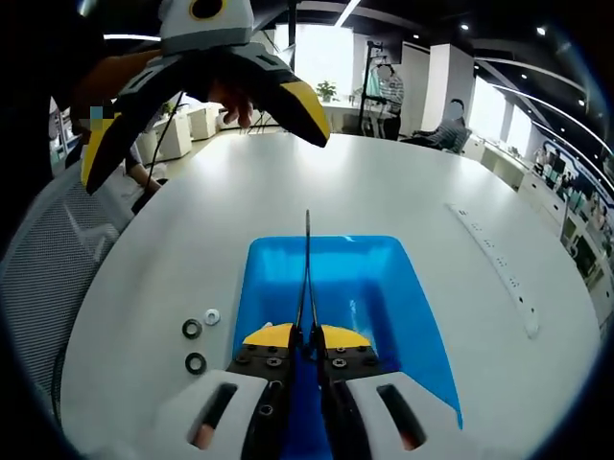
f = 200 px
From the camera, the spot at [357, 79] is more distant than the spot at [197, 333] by 2686 mm.
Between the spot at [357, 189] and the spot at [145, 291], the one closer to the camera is the spot at [145, 291].
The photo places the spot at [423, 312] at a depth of 110 mm.
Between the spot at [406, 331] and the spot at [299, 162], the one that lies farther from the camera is the spot at [299, 162].
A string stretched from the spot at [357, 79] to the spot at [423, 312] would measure 4031 mm.
